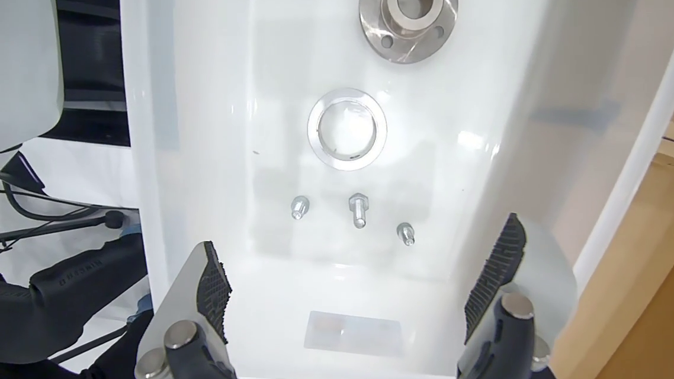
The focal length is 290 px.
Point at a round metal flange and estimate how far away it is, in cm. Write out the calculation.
Pixel: (404, 36)
Endpoints: (359, 5), (457, 5)
Size in the image = 457 - 359 = 98 px
Real size: about 5.5 cm
Distance from the camera = focal length * real size / size in the image = 290 * 5.5 / 98 = 16.3 cm
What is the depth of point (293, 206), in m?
0.20
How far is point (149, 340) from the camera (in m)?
0.08
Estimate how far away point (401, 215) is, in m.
0.21
